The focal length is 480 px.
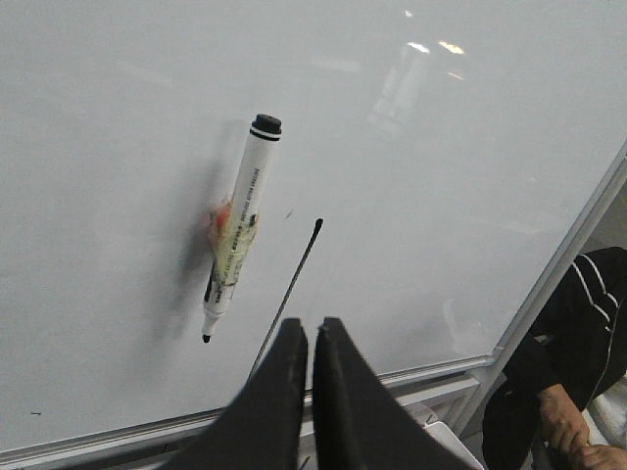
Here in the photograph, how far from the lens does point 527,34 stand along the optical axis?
0.352 meters

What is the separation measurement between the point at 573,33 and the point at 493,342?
0.421 metres

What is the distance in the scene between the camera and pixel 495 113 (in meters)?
0.379

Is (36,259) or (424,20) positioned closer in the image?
(36,259)

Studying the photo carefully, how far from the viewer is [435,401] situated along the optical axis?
63.8 centimetres

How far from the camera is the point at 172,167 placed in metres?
0.235

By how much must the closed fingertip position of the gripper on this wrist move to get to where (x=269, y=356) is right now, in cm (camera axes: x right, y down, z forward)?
(-0.8, -0.6, -2.5)

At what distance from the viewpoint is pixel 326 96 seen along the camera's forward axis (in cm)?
27.0

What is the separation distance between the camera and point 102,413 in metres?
0.287

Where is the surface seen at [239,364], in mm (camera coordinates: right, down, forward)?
(-53, 106, 344)

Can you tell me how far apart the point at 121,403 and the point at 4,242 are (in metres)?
0.136

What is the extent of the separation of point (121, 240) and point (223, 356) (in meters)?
0.128

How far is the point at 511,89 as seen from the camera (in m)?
0.376

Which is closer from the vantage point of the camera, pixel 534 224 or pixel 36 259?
pixel 36 259

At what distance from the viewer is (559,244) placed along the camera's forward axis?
2.041ft

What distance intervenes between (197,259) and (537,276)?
50.9cm

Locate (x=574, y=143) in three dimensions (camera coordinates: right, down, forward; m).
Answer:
(0.264, -0.073, 0.493)

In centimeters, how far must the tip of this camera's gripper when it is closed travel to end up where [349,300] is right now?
27.6

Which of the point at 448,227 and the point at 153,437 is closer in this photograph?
the point at 153,437

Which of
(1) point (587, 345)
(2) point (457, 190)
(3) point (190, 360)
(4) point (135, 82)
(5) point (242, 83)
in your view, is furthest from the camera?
(1) point (587, 345)

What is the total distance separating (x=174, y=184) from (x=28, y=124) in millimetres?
69

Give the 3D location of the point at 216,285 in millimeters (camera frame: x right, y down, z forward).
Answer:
(-53, 38, 263)

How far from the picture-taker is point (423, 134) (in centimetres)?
33.9

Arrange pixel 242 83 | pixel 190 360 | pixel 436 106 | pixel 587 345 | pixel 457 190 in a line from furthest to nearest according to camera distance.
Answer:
1. pixel 587 345
2. pixel 457 190
3. pixel 436 106
4. pixel 190 360
5. pixel 242 83

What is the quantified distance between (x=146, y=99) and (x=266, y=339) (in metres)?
0.200

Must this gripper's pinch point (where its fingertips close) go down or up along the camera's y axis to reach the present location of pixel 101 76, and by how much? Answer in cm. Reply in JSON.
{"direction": "up", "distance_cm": 8.9}

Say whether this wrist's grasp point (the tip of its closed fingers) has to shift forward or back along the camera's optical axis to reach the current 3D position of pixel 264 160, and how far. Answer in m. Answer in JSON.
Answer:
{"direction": "forward", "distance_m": 0.122}
